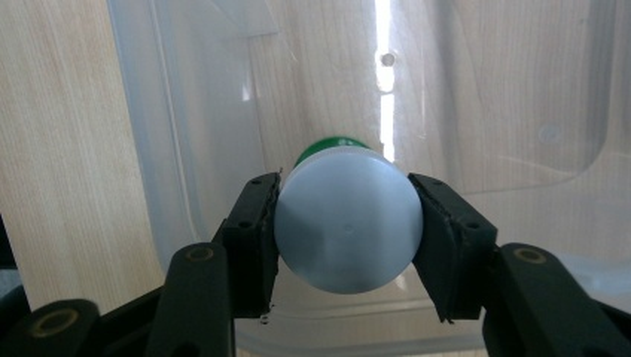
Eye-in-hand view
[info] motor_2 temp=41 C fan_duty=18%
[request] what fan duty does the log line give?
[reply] the fan duty is 18%.
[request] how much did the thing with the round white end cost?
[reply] i can't tell its price from the photo.
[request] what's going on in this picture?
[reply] a black gripper is holding something green with a round white end above a see-through container on a light wood surface.
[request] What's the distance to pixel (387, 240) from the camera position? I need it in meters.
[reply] 0.084 metres
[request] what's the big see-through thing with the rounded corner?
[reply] a clear plastic bin
